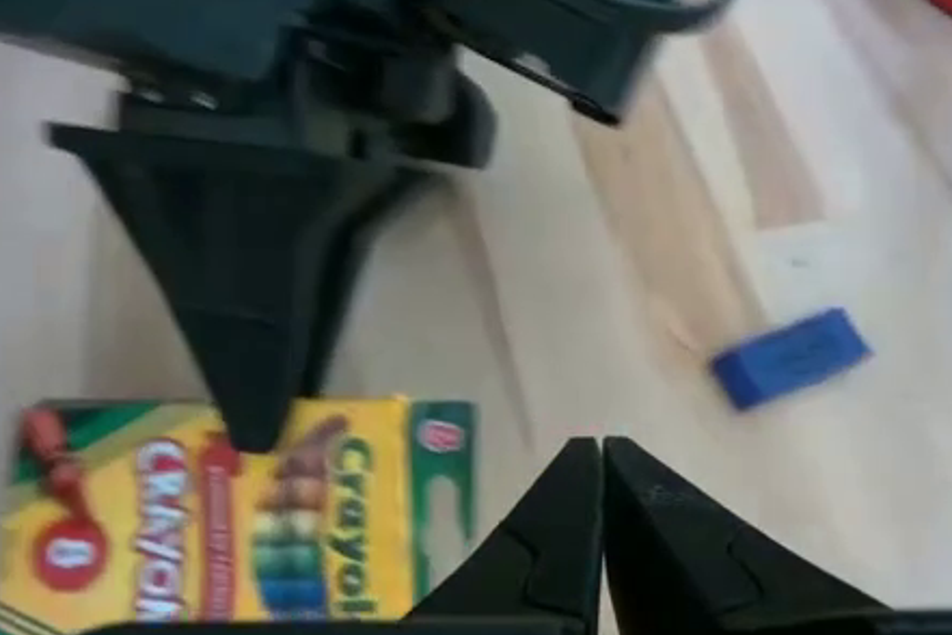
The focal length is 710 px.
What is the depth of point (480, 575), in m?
0.065
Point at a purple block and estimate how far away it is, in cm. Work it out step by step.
Pixel: (789, 359)
Edges: (777, 328), (800, 386)
Size in pixels = √((800 − 777)² + (386 − 328)²) = 62 px
Real size ≈ 2.0 cm
Depth = focal length × real size / size in pixels = 710 × 2.0 / 62 = 22.9 cm
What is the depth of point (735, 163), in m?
0.268
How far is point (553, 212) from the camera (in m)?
0.249
